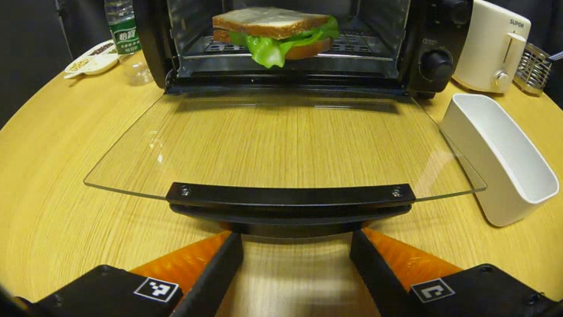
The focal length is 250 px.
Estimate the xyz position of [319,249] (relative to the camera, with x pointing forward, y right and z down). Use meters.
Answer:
(0.156, 0.024, 0.071)

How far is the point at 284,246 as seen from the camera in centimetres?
15.9

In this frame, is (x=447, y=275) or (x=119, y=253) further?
(x=119, y=253)

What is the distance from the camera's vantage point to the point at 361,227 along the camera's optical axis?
13.5 centimetres

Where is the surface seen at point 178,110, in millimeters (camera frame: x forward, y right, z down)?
(270, -124, -61)

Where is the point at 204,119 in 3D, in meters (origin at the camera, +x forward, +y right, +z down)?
(0.257, -0.085, -0.047)

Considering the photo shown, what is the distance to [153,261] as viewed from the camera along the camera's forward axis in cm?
10.0

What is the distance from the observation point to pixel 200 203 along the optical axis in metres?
0.125

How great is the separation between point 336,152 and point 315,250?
0.102 metres

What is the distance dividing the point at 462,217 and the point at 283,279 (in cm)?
14.9

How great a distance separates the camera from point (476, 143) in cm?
15.5

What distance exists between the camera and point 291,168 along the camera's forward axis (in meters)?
0.206

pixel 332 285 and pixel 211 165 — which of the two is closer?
pixel 332 285

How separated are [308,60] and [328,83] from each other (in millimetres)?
38

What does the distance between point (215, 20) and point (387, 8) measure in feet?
0.701

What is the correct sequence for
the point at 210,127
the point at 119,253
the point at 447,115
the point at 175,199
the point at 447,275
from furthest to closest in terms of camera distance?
1. the point at 210,127
2. the point at 447,115
3. the point at 119,253
4. the point at 175,199
5. the point at 447,275

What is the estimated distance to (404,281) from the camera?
0.272ft

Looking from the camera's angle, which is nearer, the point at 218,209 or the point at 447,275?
the point at 447,275

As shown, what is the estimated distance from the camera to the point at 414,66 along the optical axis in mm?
215

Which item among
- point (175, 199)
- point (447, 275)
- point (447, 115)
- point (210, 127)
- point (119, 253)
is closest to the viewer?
point (447, 275)

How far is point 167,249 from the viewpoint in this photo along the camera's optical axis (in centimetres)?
15.7

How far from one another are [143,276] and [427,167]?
225mm

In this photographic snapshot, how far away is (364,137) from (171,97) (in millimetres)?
242
